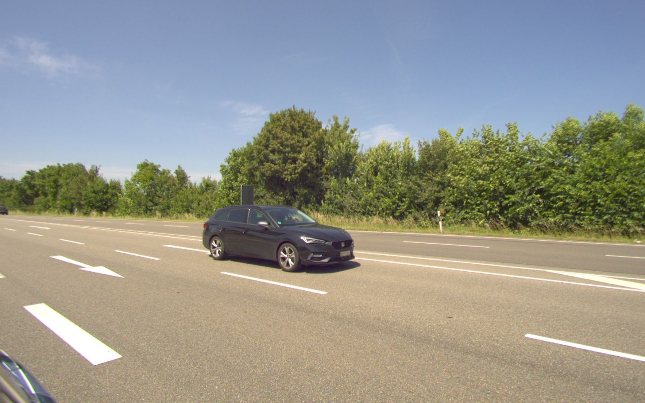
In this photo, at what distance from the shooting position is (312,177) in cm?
2696

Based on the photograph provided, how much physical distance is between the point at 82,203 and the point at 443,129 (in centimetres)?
5433

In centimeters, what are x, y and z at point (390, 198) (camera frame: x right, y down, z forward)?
(434, -16, 2320)

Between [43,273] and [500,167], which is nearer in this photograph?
[43,273]

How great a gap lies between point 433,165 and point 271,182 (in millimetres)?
13910

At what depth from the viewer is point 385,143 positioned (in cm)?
2448

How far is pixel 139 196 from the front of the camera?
43.8 m

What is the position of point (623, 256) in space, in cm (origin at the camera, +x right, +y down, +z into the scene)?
(808, 144, 999)

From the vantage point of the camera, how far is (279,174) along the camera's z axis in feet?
91.5

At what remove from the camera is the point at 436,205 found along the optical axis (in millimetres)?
22006

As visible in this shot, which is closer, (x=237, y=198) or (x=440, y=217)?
(x=440, y=217)

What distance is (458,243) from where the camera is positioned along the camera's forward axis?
44.2 ft

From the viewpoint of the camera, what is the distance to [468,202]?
20437 mm

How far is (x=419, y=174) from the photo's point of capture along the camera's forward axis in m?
23.0

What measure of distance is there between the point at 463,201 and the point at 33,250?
64.2 feet

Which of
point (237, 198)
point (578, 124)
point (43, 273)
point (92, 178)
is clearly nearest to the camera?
point (43, 273)

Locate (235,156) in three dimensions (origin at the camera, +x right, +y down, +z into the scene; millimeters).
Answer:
(-8389, -4235, 34707)

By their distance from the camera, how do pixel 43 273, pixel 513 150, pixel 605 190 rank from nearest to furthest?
pixel 43 273 → pixel 605 190 → pixel 513 150

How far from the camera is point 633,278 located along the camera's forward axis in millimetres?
7094

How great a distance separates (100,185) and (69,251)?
4817 cm

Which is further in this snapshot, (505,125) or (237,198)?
(237,198)

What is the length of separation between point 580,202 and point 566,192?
0.68m

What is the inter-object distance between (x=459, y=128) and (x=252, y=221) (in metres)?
19.6
